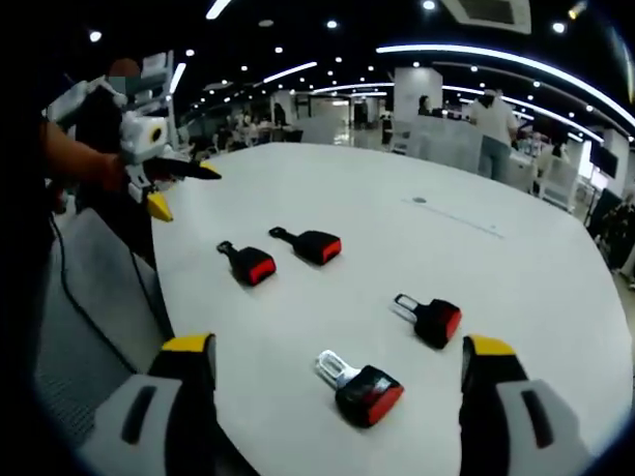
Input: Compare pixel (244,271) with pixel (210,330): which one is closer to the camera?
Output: Pixel (210,330).
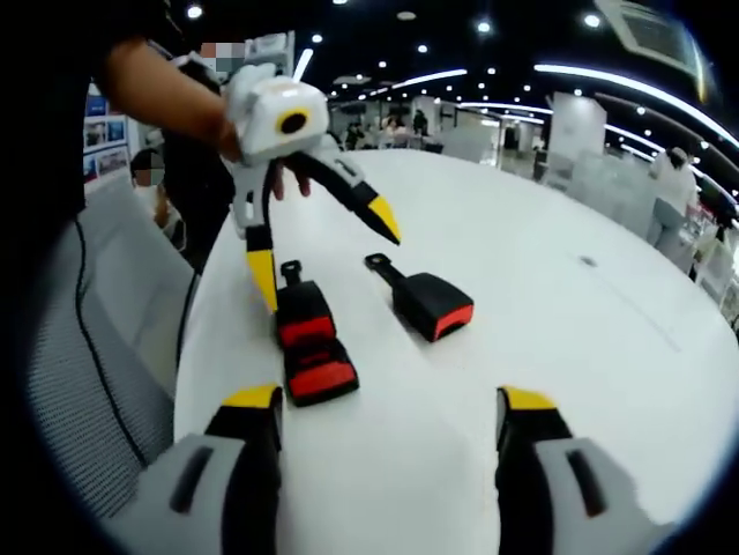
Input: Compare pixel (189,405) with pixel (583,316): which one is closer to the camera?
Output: Pixel (189,405).
